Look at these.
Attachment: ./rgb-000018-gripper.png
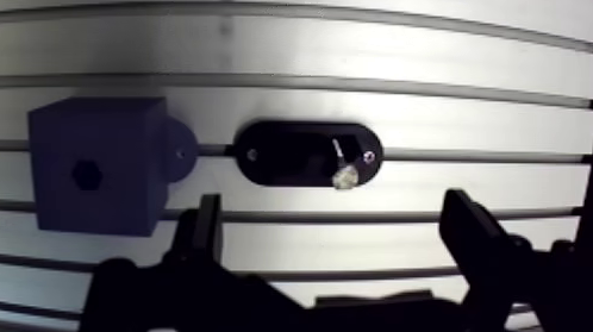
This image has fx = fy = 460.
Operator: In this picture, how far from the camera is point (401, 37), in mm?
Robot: 314 millimeters, roughly.
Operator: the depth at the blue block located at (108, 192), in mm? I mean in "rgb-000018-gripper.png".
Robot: 249 millimeters or so.
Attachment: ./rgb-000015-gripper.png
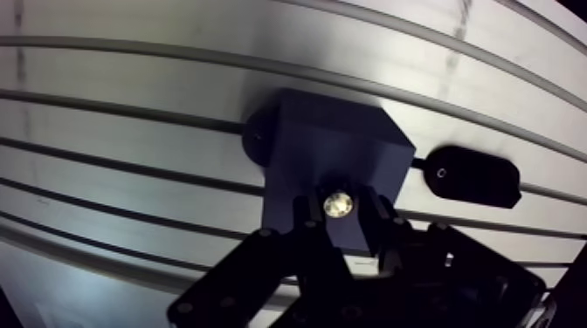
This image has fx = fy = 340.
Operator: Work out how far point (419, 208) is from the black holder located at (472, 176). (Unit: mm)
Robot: About 56 millimeters apart.
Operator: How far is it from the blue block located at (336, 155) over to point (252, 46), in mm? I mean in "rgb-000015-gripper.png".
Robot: They're about 98 millimeters apart.
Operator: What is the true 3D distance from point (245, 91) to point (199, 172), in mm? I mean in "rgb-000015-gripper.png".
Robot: Roughly 76 millimeters.
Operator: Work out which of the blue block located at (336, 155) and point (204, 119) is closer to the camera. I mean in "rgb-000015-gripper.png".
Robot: The closer one is the blue block located at (336, 155).
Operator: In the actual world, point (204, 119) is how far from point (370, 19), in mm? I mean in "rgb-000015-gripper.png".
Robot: About 141 millimeters apart.
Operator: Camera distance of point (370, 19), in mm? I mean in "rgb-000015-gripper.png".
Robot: Roughly 210 millimeters.
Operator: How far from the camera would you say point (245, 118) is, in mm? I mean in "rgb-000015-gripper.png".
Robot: Depth: 239 millimeters.
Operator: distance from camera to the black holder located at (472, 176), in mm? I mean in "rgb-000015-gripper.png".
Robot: 245 millimeters or so.
